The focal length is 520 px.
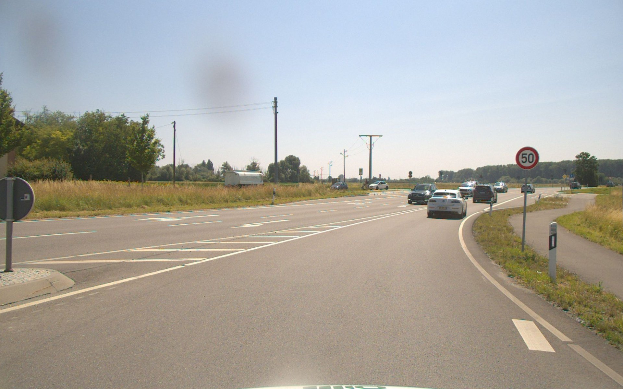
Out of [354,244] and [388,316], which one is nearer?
[388,316]

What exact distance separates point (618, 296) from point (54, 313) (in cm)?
850

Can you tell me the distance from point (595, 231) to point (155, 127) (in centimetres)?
2555

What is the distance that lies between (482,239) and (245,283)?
10.4 meters

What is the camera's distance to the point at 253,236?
15.1m

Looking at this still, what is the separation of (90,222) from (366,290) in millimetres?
12422

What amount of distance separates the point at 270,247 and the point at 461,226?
38.7 ft

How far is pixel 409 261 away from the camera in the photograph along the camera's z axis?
1116cm

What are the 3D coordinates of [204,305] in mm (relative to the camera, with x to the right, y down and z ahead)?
(-1425, 1384, 6680)

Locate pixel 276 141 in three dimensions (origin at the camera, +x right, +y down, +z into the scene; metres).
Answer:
(-4.45, -5.27, 57.88)

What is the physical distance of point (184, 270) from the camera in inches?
359

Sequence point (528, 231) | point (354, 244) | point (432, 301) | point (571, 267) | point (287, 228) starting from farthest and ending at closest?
point (528, 231)
point (287, 228)
point (354, 244)
point (571, 267)
point (432, 301)

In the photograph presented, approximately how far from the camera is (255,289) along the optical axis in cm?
765

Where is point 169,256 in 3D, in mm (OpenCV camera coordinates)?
(-2949, 1250, 10521)

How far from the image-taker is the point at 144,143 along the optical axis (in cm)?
3282

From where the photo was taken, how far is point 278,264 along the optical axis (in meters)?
10.2

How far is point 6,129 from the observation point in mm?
24211

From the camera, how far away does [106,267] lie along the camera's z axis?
29.5 feet

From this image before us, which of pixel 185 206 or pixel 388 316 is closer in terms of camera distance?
pixel 388 316

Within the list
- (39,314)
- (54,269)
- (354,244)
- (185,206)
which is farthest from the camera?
(185,206)

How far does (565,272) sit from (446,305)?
4975mm

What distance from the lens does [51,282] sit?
23.2ft
